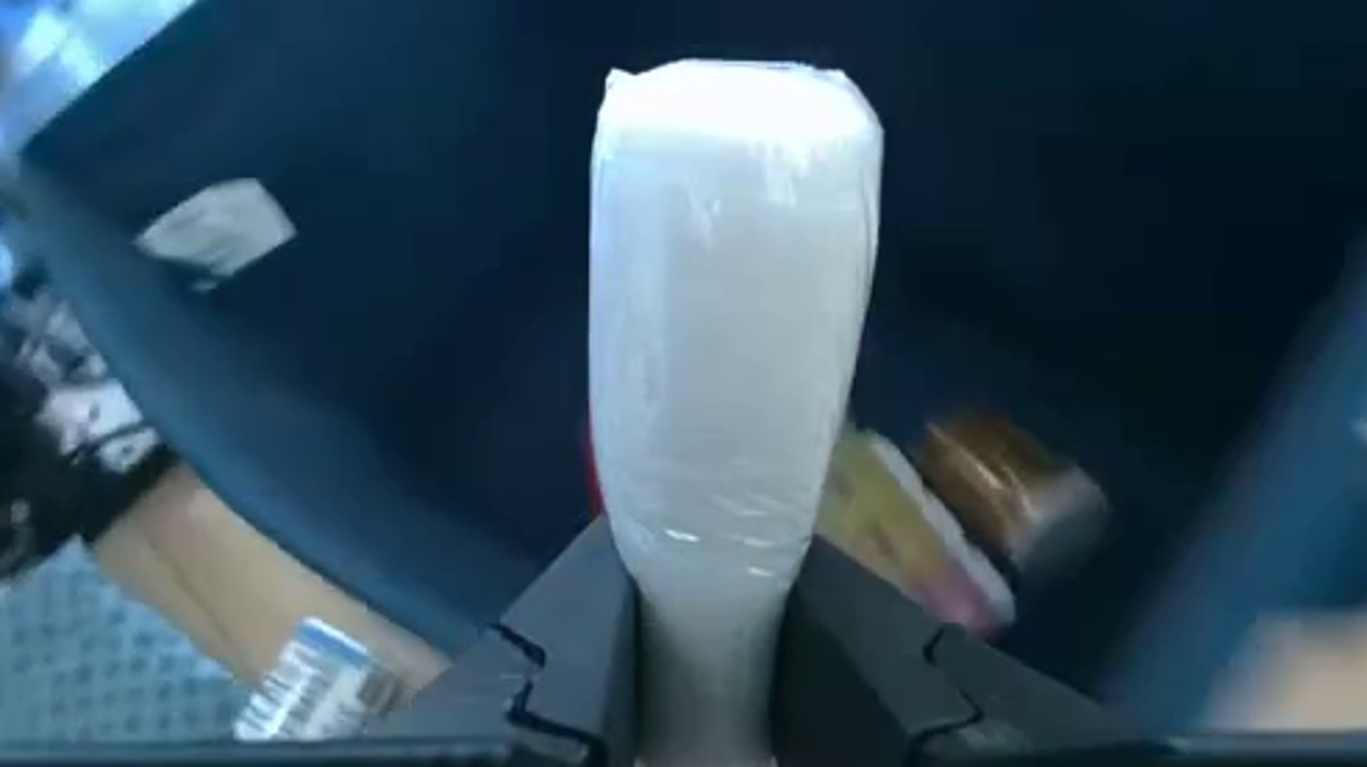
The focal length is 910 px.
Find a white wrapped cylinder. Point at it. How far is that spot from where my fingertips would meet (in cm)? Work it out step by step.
Where the fingertips would meet: pixel (718, 560), depth: about 10.9 cm
White wrapped cylinder: pixel (732, 329), depth: about 7.6 cm
Ahead = object depth - fingertip depth = 7.6 - 10.9 = -3.3 cm
Right of the fingertips: about -0.2 cm
Down from the fingertips: about -2.5 cm
Total distance = sqrt(ahead^2 + right^2 + down^2) = sqrt((-3.3)^2 + (-0.2)^2 + (-2.5)^2) = 4.1 cm
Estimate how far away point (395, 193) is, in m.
0.427
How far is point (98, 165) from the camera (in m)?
0.335
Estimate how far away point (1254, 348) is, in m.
0.320
